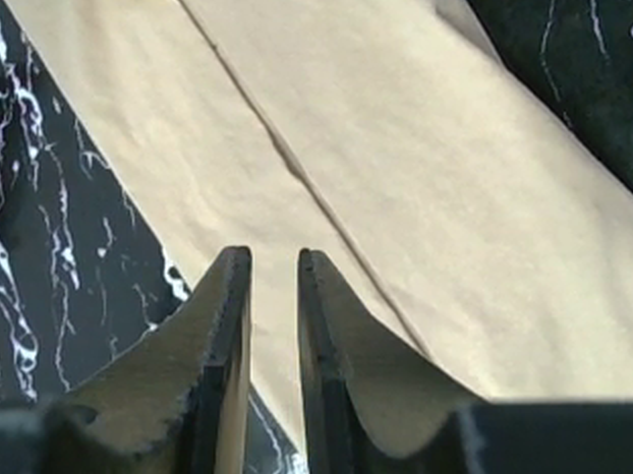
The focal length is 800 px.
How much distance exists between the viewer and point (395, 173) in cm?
37.1

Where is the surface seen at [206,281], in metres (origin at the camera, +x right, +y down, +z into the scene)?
(-0.017, 0.007, 0.124)

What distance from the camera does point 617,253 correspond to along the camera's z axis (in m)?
0.329

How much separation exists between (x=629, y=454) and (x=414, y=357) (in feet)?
0.196

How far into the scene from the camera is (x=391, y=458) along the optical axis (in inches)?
2.48

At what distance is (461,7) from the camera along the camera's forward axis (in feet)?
1.114

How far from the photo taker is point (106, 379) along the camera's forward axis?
0.090 metres

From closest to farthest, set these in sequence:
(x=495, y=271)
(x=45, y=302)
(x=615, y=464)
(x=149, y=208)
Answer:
(x=615, y=464), (x=495, y=271), (x=149, y=208), (x=45, y=302)

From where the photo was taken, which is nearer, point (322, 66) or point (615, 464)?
point (615, 464)

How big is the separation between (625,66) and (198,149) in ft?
0.712

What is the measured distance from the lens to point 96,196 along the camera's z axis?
1.579 feet

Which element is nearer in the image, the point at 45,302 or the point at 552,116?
the point at 552,116

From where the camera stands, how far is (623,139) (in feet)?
1.052

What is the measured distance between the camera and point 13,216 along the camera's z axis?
52.6 centimetres

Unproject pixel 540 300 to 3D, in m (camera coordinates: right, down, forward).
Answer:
(0.095, 0.026, 0.349)

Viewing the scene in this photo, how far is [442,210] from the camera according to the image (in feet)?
1.195

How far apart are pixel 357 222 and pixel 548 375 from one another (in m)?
0.109

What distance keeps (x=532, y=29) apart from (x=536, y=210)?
7.6cm

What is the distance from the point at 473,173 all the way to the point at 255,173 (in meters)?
0.116

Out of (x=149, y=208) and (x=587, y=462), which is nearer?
(x=587, y=462)

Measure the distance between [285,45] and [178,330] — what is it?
0.301m

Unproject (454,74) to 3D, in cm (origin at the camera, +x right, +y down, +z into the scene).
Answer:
(6.0, -7.1, 34.6)

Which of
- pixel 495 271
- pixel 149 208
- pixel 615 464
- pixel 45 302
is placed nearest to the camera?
pixel 615 464
